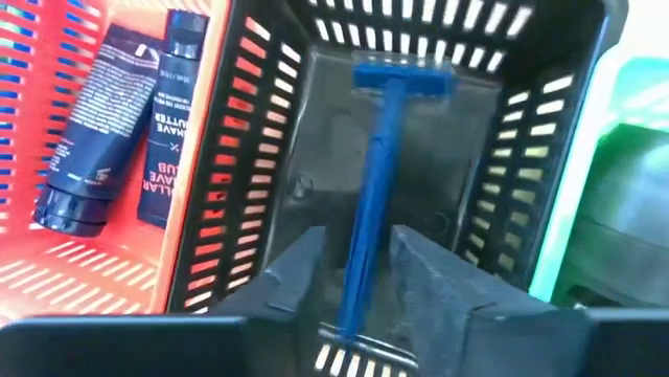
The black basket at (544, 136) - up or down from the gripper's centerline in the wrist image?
up
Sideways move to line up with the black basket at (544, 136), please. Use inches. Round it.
2 inches to the right
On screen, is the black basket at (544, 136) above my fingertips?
yes
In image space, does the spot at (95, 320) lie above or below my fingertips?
below
